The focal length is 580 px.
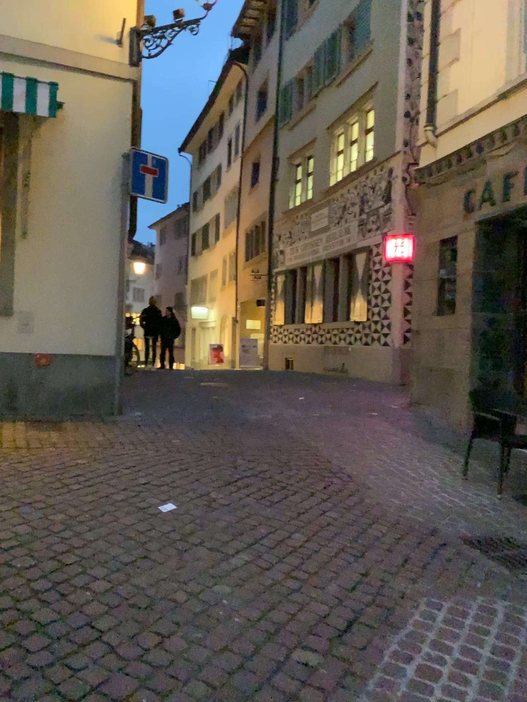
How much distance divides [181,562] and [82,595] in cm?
57

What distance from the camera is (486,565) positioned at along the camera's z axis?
11.2 feet

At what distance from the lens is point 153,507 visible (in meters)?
3.74

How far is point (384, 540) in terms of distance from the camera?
362cm

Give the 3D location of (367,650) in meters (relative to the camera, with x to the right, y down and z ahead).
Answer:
(0.44, 1.27, 2.41)

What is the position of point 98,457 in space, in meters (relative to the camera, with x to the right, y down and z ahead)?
(-1.33, 0.93, 4.72)

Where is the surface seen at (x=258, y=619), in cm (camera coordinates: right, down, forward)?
(-2, 122, 257)

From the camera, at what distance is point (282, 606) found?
270 centimetres

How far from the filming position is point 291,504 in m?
4.08

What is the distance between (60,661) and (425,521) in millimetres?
2661

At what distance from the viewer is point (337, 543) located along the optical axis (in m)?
3.49

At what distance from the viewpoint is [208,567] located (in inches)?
118

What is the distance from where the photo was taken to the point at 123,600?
2592mm

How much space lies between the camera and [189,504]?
12.7ft
